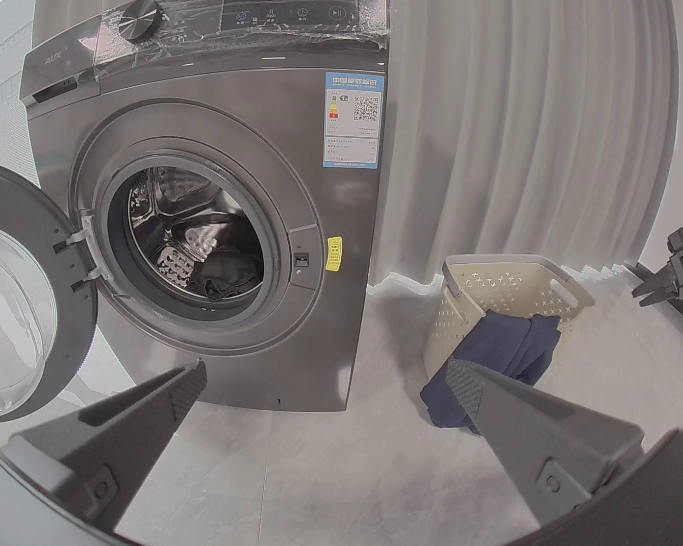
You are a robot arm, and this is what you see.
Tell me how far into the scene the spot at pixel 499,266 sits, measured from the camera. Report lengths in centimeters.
66.6 cm

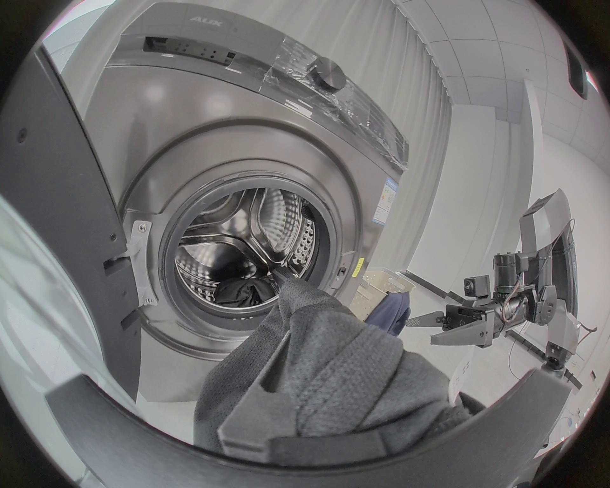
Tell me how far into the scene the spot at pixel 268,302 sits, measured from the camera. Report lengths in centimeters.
39.7 cm

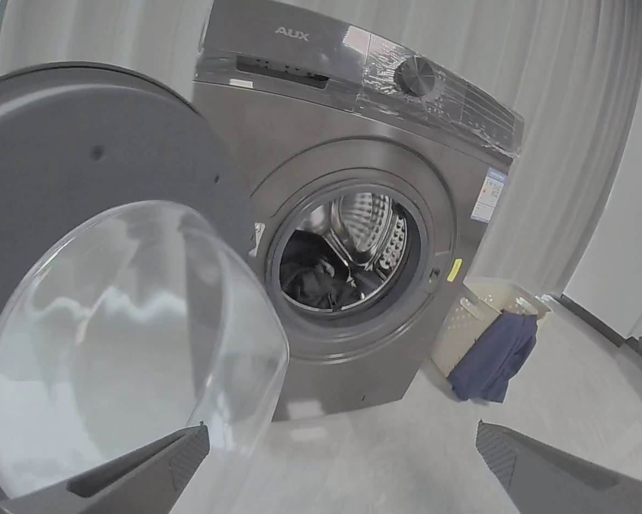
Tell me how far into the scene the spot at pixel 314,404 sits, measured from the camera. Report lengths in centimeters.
65.6 cm

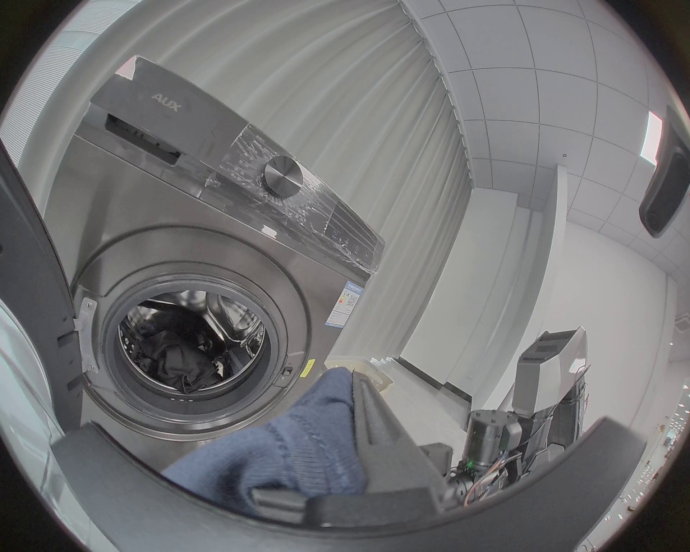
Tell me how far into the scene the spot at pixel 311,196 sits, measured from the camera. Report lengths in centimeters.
27.9 cm

